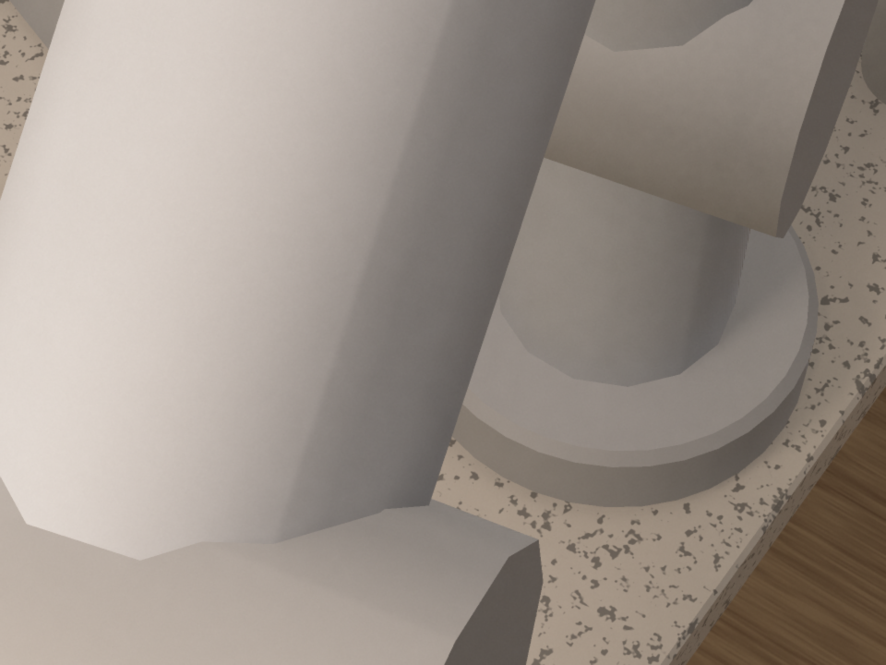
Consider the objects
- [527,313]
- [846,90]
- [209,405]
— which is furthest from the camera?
[527,313]

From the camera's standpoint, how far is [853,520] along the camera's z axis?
1843 millimetres

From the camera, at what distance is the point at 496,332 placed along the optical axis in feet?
2.681

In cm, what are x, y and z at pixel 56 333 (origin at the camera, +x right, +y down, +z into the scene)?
(-6.0, 0.0, 36.2)

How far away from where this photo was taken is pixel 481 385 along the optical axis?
805mm

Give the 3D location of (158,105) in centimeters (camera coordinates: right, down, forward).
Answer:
(-4.3, -3.5, 35.8)

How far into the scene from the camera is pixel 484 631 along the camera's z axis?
14.65 inches

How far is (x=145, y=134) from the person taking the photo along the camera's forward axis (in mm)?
358

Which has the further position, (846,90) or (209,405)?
(846,90)

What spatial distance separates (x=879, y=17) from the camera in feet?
2.918

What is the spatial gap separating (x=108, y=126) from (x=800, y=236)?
1.821ft

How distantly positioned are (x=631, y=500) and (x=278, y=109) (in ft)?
1.556

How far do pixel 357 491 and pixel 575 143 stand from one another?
33.1 cm

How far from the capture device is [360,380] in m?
0.364

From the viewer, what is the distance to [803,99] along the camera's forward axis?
0.646 meters

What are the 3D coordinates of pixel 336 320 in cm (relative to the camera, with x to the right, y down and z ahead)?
(-1.6, -0.2, 35.9)

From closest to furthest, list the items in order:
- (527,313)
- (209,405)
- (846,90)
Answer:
(209,405) < (846,90) < (527,313)

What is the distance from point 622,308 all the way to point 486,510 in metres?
0.096

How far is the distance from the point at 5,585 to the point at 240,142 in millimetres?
75

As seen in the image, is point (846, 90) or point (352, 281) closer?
point (352, 281)

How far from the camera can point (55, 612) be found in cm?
35.1

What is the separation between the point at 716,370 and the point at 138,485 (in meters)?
0.474

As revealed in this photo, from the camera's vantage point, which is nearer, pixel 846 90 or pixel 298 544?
pixel 298 544
